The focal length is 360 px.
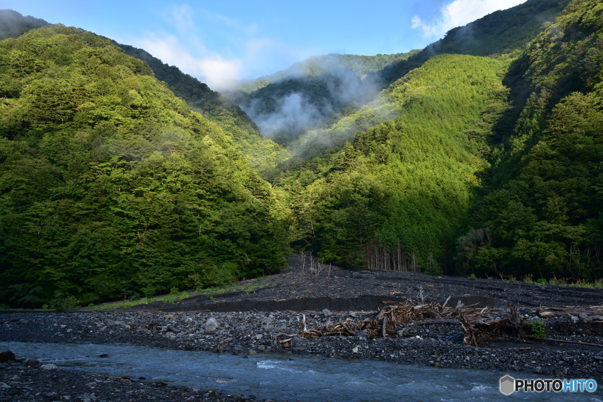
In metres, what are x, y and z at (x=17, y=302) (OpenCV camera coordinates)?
(-21.36, 7.63, 27.03)

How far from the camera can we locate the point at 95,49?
252 ft

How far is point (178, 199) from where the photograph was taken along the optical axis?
37.4m

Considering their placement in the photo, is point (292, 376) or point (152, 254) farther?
point (152, 254)

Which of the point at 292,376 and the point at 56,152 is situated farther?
the point at 56,152

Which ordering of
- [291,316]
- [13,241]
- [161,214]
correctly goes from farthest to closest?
[161,214] > [13,241] > [291,316]

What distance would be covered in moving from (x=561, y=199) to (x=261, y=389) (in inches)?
1681

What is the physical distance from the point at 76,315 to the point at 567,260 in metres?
41.8

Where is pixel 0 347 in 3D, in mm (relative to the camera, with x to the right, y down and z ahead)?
(-11761, 5736, 14039)

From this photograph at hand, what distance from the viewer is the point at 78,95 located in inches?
2147

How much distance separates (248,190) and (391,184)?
29582 millimetres

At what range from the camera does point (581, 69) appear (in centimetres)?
6050

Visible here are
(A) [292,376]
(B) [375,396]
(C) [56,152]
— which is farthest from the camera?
(C) [56,152]

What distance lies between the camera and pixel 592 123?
46250 mm

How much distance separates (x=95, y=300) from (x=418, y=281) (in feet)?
95.1

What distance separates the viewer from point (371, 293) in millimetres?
23984

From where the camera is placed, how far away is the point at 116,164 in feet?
136

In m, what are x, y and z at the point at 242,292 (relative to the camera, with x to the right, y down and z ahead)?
(-4.58, 7.13, 28.05)

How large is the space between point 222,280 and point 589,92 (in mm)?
58152

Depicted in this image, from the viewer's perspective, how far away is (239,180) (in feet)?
201

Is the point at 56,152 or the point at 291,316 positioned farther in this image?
the point at 56,152

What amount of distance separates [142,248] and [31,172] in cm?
1374

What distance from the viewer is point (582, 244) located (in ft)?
118
